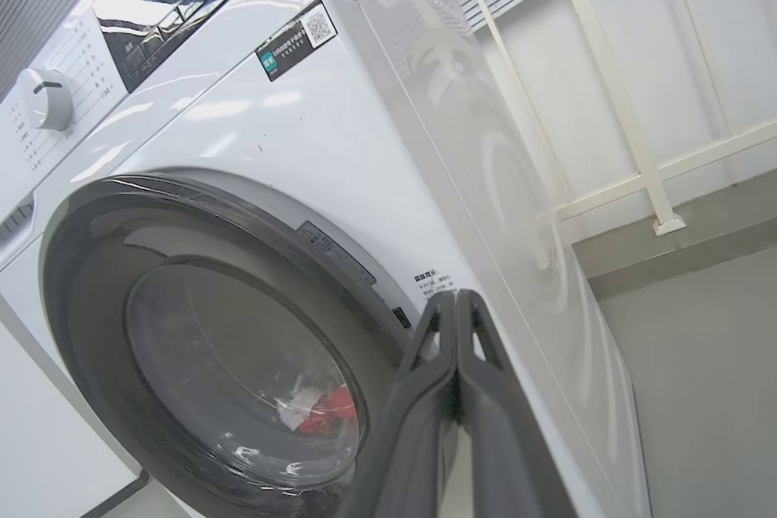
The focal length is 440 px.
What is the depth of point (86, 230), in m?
0.39
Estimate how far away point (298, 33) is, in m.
0.30
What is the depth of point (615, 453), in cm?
55.0
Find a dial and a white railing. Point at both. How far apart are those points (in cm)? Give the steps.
Dial: pixel (45, 98), depth: about 35.4 cm
White railing: pixel (649, 180), depth: about 118.7 cm
Difference across the image: about 89.5 cm
Depth difference = 118.7 - 35.4 = 83.3 cm
Distance = sqrt(difference across the image^2 + depth difference^2) = sqrt(89.5^2 + 83.3^2) = 122.3 cm
